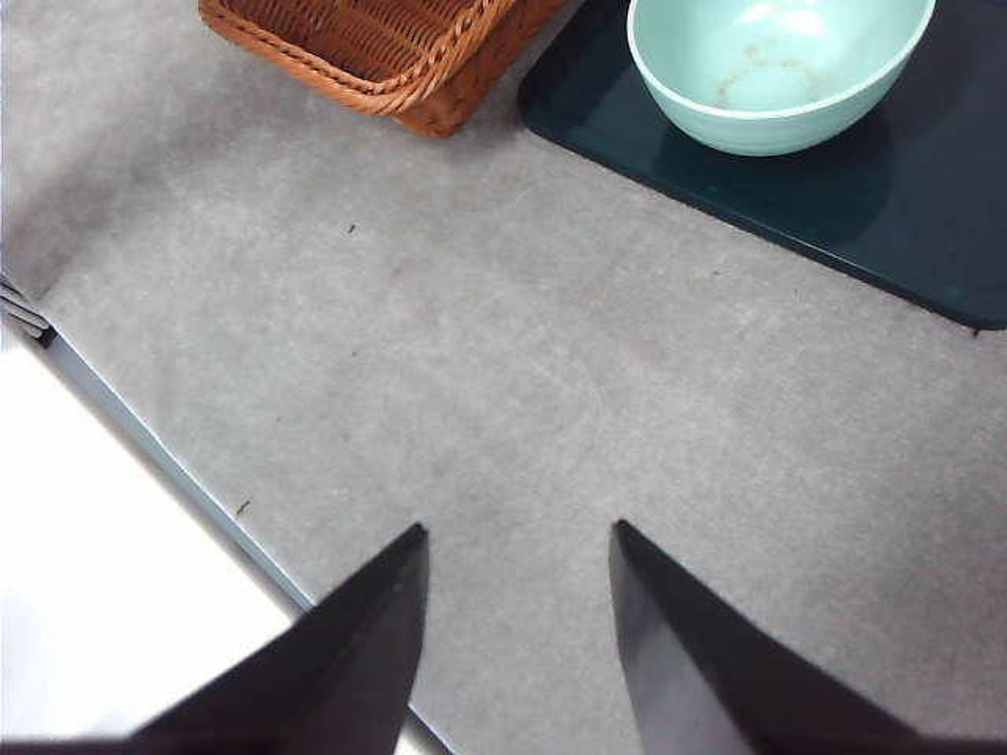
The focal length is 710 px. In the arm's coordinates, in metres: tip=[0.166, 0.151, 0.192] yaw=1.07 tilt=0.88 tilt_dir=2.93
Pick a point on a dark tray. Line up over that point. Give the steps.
Dark tray: at (897, 203)
Where the gripper would land: (663, 646)
Error right in the picture: about 0.116 m
Error up in the picture: about 0.174 m
Picture right, in the arm's axes = (cos(yaw), sin(yaw)) = (cos(1.07), sin(1.07)) = (0.480, 0.877)
Picture up, in the arm's axes = (-sin(yaw), cos(yaw)) = (-0.877, 0.480)
Move = error right * picture right + error up * picture up = 0.116 * (0.480, 0.877) + 0.174 * (-0.877, 0.480) = (-0.097, 0.185) m
Target = tip + move = (0.166, 0.151) + (-0.097, 0.185) = (0.069, 0.336) m
Distance to move = sqrt((-0.097)^2 + 0.185^2) = 0.209 m
Lined up before the move (within 0.02 m)? 0.209 >= 0.02, so no
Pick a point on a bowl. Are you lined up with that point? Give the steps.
Bowl: at (757, 77)
Where the gripper would land: (663, 646)
Error right in the picture: about 0.070 m
Error up in the picture: about 0.256 m
Picture right, in the arm's axes = (cos(yaw), sin(yaw)) = (cos(1.07), sin(1.07)) = (0.480, 0.877)
Picture up, in the arm's axes = (-sin(yaw), cos(yaw)) = (-0.877, 0.480)
Move = error right * picture right + error up * picture up = 0.070 * (0.480, 0.877) + 0.256 * (-0.877, 0.480) = (-0.191, 0.184) m
Target = tip + move = (0.166, 0.151) + (-0.191, 0.184) = (-0.025, 0.335) m
Distance to move = sqrt((-0.191)^2 + 0.184^2) = 0.265 m
Lined up (within 0.02 m)? 0.265 >= 0.02, so no
